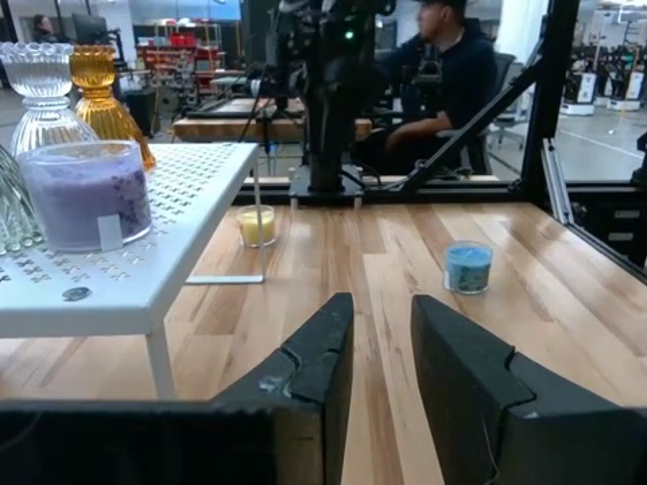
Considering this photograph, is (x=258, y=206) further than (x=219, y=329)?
Yes

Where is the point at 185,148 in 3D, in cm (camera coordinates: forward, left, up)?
(41.6, 12.9, 8.8)

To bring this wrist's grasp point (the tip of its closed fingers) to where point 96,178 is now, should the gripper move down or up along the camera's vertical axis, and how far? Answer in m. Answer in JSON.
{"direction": "up", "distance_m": 0.049}

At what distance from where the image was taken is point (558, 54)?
65.1 centimetres

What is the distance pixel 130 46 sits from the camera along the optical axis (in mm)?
3391

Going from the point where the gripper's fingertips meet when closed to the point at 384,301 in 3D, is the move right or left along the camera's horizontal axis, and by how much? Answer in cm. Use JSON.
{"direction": "right", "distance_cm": 5.1}

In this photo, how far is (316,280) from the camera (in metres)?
0.510

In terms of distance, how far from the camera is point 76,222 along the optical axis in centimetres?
20.2

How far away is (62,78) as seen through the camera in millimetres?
253

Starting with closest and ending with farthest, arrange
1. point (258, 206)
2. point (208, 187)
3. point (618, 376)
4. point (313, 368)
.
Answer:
point (313, 368) → point (208, 187) → point (618, 376) → point (258, 206)

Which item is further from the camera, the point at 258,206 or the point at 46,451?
the point at 258,206

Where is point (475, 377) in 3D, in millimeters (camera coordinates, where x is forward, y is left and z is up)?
(65, -23, -21)

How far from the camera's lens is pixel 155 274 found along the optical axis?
189 millimetres

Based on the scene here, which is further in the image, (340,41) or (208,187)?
(340,41)

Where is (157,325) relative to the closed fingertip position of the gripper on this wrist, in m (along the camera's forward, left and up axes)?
(0.061, 0.079, -0.012)

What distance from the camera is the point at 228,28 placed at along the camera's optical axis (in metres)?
3.325

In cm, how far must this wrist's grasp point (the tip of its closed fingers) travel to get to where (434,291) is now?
39.2

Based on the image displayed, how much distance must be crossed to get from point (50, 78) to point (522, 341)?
412mm

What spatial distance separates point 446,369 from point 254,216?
56.8 cm

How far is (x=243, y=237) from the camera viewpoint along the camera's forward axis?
0.610 m

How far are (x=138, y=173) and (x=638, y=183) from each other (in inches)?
32.80

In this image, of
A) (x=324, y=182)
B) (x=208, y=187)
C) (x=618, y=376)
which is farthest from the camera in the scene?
(x=324, y=182)

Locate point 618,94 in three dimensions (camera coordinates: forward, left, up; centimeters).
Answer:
(335.7, -236.0, 118.3)

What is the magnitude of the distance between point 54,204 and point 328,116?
15.16 inches

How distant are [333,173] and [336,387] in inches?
27.49

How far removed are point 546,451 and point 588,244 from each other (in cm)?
65.7

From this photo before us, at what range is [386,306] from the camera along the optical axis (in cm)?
45.5
